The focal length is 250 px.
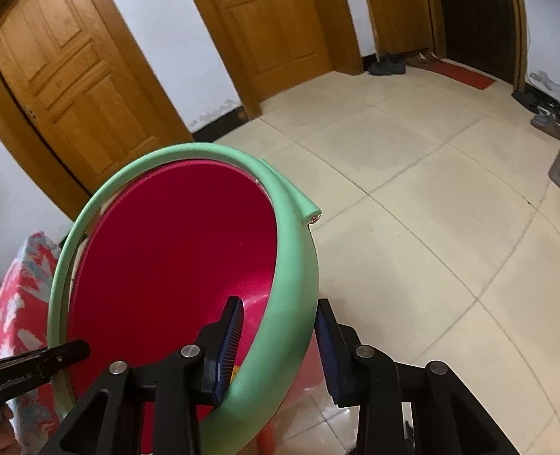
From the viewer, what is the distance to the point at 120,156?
1388 mm

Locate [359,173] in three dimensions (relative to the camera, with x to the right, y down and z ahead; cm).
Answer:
(30.3, -20.9, 89.9)

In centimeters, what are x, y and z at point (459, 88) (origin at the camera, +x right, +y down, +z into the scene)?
(118.5, -94.9, 113.7)

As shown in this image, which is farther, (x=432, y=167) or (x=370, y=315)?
(x=432, y=167)

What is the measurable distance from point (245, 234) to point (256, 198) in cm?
4.7

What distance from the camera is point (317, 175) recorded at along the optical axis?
37.67 inches

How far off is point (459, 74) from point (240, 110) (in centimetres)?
169.6

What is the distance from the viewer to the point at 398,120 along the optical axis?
1055mm

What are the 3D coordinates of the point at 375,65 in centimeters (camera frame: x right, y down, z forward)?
(69.8, -121.0, 145.7)

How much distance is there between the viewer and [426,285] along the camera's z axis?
1.868ft

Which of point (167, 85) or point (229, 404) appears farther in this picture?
point (167, 85)

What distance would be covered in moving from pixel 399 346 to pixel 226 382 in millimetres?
578

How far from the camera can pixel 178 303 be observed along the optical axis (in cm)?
23.4

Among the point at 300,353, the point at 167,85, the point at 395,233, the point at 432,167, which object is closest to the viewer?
the point at 300,353

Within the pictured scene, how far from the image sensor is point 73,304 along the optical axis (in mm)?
164

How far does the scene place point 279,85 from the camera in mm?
1599

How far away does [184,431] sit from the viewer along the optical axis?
1.61 inches

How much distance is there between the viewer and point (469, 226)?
0.62 m

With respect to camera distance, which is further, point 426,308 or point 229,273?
point 426,308

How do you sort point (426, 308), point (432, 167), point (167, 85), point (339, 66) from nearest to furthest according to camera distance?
point (426, 308), point (432, 167), point (167, 85), point (339, 66)

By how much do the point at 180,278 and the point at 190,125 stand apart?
4.331ft

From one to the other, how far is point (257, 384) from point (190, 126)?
4.882ft

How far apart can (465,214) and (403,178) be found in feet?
0.88
